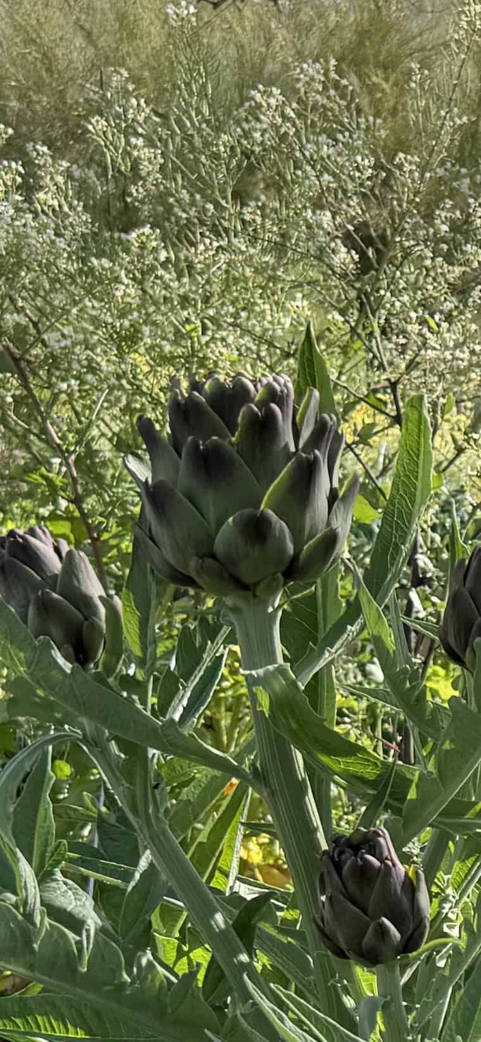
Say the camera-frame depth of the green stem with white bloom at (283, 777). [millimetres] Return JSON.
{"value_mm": 724}
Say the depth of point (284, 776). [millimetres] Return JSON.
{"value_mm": 724}
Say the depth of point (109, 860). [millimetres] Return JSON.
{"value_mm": 873}
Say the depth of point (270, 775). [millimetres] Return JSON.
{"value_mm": 725}
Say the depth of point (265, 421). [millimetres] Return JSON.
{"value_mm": 711}
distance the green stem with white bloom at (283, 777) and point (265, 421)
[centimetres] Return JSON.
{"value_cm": 16.2}
